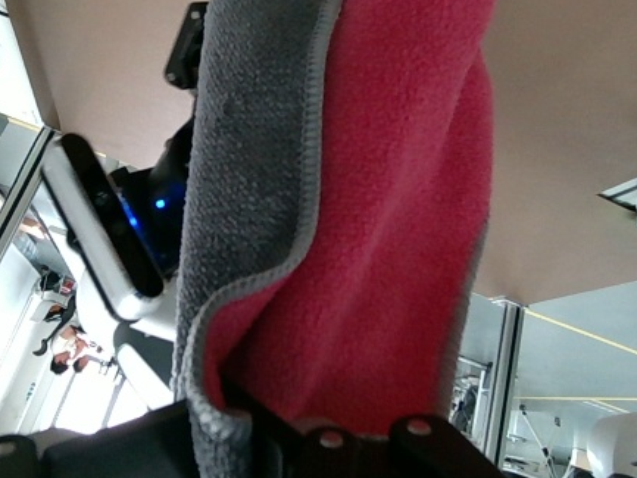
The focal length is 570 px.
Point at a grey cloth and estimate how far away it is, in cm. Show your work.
Position in the image: (250, 211)
Opposite edges: (184, 232), (308, 246)
Apparent size = √((308 - 184)² + (246 - 232)²) = 125 px
True size ≈ 3.1 cm
Distance from the camera = focal length · true size / apparent size = 570 · 3.1 / 125 = 14.1 cm
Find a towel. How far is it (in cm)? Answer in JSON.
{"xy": [336, 211], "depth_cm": 14.4}
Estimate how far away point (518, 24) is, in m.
0.586
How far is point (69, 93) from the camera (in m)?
1.072
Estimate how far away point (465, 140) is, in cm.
17.0
